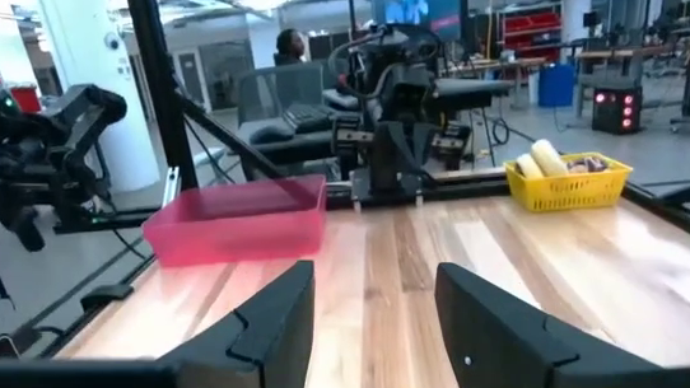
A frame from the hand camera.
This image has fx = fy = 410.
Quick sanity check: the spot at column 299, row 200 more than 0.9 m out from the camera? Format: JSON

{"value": false}

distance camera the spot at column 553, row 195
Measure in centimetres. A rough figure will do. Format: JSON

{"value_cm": 62}

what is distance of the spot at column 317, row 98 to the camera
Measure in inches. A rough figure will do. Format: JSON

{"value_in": 82}

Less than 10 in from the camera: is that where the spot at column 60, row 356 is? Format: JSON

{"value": false}

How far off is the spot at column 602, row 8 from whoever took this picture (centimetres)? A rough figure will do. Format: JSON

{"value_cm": 408}

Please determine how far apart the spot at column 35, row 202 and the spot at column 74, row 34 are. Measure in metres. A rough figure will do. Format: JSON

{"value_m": 2.91}

